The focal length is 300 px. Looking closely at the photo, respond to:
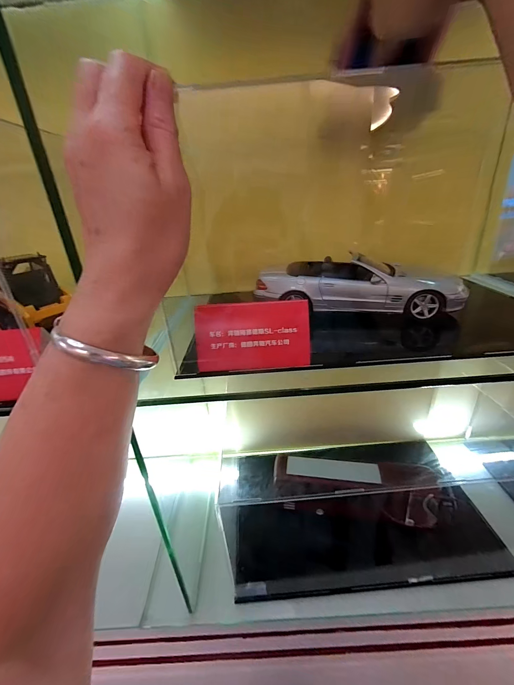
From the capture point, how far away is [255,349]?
0.27 meters

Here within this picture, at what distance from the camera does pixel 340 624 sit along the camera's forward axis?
0.43 m

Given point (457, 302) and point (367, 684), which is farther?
point (367, 684)

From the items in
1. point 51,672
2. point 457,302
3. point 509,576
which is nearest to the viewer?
point 51,672

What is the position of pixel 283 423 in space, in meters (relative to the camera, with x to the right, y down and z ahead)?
(0.061, 0.184, 0.682)

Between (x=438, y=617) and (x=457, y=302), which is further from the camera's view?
(x=438, y=617)

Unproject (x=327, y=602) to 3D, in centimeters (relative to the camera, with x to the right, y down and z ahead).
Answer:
(10.3, 37.9, 43.6)

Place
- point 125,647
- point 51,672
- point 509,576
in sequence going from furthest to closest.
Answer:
point 509,576
point 125,647
point 51,672

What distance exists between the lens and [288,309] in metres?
0.26

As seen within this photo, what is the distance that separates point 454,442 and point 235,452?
0.47 metres

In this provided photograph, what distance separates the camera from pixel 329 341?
0.53 meters

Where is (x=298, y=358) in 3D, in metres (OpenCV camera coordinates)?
(0.037, 0.014, 0.265)

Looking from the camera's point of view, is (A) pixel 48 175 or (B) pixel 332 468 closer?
(A) pixel 48 175

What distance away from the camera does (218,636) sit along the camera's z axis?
40.3 cm

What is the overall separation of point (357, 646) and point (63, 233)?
0.63 m

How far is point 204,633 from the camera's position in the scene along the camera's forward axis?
0.40 meters

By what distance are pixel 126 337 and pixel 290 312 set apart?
0.14 m

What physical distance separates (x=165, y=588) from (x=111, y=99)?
55.6 cm

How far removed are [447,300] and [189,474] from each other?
0.54 meters

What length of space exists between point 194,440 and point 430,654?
1.762ft

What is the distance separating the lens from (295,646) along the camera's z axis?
42.4 centimetres

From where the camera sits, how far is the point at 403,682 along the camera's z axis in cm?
49.0

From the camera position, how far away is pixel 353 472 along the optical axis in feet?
1.62
